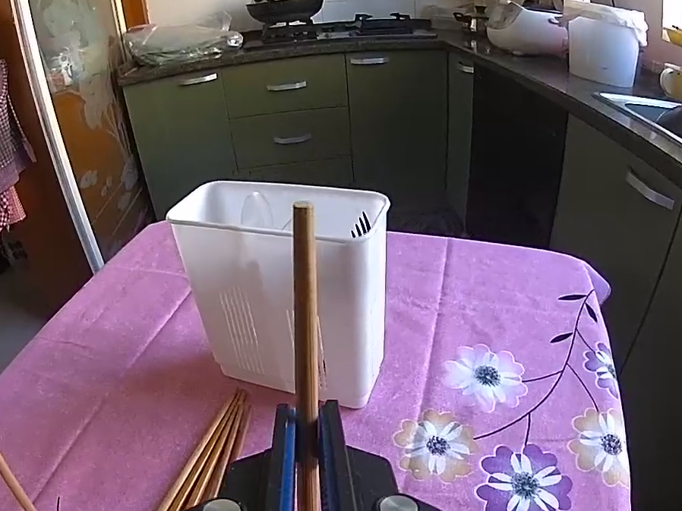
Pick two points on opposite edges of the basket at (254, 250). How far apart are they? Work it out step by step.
Actual span ~ 16.0 cm
Opposite edges: (271, 387), (279, 184)
Span in pixels = sqrt((279 - 271)**2 + (387 - 184)**2) = 203 px
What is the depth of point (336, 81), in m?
1.625
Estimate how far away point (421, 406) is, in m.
0.353
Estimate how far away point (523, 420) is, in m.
0.326
